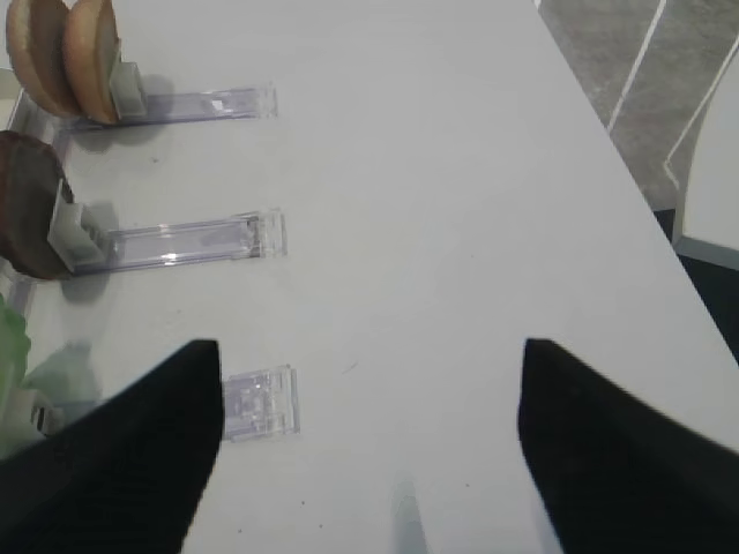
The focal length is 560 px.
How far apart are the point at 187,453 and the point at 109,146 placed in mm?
412

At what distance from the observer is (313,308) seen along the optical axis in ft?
1.204

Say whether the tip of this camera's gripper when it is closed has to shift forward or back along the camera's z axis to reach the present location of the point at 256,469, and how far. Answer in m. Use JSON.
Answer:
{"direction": "forward", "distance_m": 0.183}

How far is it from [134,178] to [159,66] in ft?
0.464

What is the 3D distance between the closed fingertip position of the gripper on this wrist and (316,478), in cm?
20.6

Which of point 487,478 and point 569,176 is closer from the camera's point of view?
point 487,478

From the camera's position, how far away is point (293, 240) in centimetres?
40.0

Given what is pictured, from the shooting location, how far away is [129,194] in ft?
1.386

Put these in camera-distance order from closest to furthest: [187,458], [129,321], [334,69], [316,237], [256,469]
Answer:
[187,458] < [256,469] < [129,321] < [316,237] < [334,69]

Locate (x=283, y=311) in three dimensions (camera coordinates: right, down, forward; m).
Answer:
(-0.058, 0.033, 0.365)

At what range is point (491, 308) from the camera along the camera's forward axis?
14.60 inches

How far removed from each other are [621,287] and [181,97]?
0.385 m

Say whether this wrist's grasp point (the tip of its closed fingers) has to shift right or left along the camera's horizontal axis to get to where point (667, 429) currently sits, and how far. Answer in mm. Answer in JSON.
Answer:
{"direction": "right", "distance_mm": 43}

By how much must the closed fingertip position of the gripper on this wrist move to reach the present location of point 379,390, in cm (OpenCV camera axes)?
(0.4, 5.3, 21.2)

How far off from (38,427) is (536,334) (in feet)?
0.940

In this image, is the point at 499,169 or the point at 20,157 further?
the point at 499,169

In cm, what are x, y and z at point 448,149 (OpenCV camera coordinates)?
(6.2, -9.0, 46.0)

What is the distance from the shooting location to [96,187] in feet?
1.398

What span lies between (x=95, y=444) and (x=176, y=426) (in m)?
0.020

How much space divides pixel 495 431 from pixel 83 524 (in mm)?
284

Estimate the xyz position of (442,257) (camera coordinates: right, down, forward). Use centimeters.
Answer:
(4.9, -0.1, 39.5)

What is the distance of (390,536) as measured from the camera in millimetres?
289

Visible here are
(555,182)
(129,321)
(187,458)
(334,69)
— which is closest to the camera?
(187,458)

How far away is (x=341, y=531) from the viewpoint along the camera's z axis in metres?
0.289

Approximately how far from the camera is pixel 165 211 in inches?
16.26

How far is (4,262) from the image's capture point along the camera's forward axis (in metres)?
0.381

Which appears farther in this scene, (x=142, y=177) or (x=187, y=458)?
(x=142, y=177)
